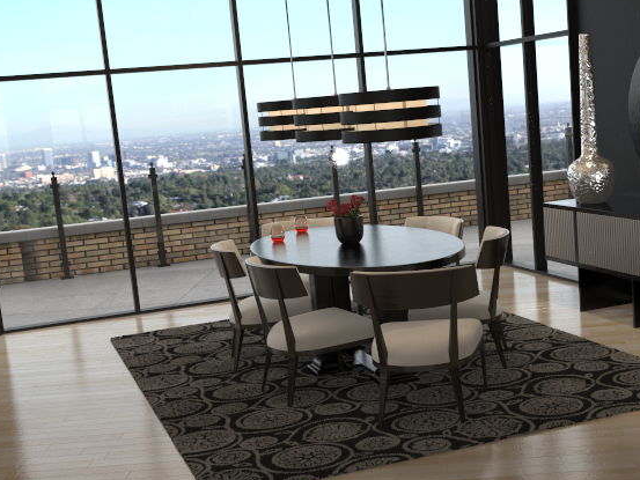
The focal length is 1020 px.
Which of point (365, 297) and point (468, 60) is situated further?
point (468, 60)

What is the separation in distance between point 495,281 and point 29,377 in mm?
3206

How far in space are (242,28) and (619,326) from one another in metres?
4.17

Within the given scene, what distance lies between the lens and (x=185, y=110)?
347 inches

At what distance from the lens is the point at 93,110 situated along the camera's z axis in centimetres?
860

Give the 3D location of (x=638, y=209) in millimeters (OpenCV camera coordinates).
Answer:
(2132, -204, 6733)

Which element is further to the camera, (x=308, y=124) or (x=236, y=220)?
(x=236, y=220)

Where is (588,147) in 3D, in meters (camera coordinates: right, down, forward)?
(1.94, -0.67, 7.29)

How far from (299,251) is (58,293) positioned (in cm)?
322

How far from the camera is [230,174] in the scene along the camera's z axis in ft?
29.4

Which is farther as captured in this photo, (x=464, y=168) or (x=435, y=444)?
(x=464, y=168)

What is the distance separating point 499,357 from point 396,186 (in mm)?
3491

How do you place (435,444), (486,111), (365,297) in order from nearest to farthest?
(435,444)
(365,297)
(486,111)

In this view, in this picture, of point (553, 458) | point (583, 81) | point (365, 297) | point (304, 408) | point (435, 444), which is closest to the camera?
point (553, 458)

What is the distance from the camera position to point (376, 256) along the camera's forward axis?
5.73 metres

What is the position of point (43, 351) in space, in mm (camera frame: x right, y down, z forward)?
(-2045, 828, 7714)

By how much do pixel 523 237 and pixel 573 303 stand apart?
5.56 feet

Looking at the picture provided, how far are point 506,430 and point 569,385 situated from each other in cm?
79

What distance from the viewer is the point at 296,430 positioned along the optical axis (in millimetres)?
5167

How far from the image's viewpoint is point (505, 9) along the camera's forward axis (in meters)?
9.04

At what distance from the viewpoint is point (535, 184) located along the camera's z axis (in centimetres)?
885

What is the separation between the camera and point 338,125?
6121 millimetres

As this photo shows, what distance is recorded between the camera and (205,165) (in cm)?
890
